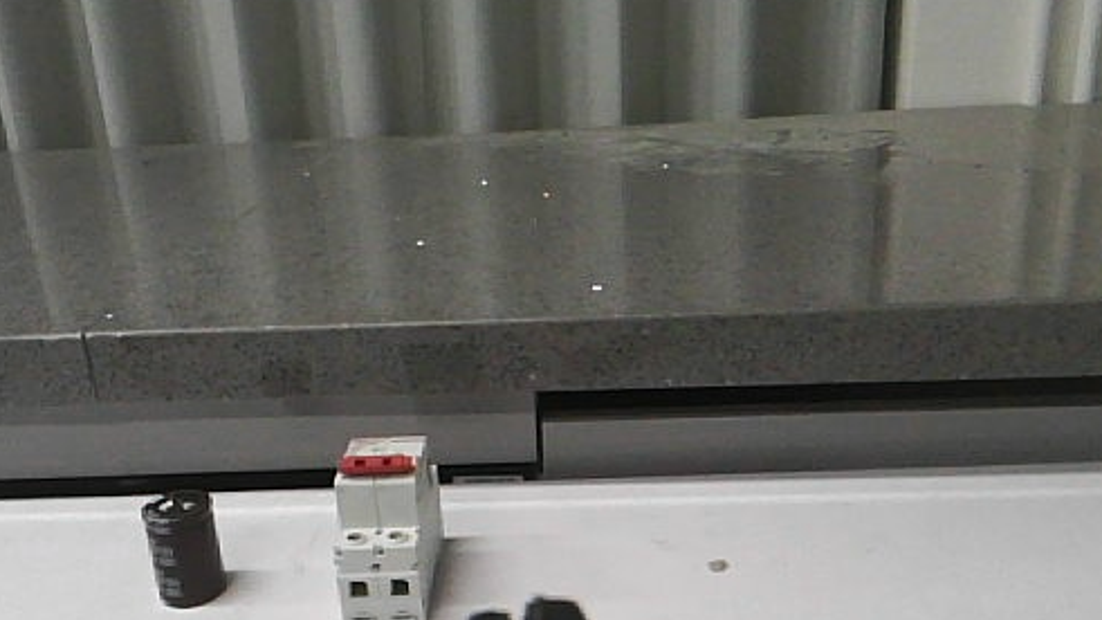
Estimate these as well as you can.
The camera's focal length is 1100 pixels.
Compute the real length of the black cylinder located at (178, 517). It's about 5.1 centimeters long.
